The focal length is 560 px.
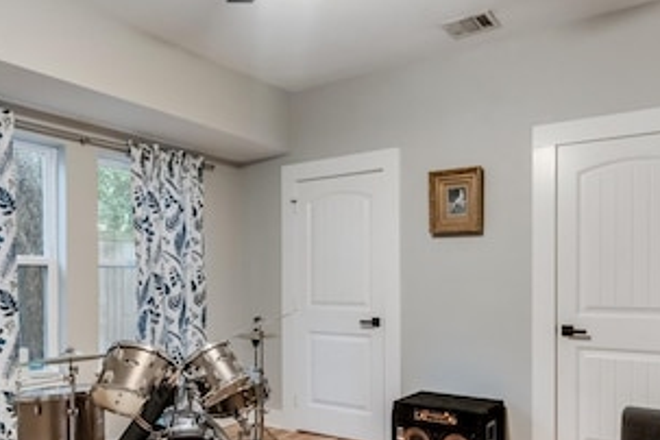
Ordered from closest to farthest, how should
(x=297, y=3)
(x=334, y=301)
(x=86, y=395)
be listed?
(x=86, y=395) → (x=297, y=3) → (x=334, y=301)

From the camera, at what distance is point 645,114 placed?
294 centimetres

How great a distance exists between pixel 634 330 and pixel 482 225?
1.01 metres

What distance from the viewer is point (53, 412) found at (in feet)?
8.04

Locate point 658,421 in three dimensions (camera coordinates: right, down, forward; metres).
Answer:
(1.34, 0.83, 2.16)

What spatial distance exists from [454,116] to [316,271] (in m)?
1.45

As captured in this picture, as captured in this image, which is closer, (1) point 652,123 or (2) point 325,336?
(1) point 652,123

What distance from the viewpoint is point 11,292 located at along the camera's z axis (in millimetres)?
2949

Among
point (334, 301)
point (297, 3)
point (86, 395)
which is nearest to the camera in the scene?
point (86, 395)

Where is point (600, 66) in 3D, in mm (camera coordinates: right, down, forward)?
(1464, -805, 3110)

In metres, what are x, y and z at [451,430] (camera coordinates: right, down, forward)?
(0.69, 1.19, 2.99)

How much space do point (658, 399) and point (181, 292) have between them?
2.96 m

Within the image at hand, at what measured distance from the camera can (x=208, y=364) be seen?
8.18ft

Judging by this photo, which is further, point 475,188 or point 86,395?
point 475,188

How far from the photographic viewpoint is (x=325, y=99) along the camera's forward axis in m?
4.18

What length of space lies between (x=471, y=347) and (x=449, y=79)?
5.53ft

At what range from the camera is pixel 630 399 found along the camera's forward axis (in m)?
2.84

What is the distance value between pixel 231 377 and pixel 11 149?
5.75 feet

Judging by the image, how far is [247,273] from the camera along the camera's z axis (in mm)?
4523

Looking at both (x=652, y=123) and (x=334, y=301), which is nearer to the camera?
(x=652, y=123)

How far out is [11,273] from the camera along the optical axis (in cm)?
297

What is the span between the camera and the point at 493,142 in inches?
135

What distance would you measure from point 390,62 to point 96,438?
9.29ft
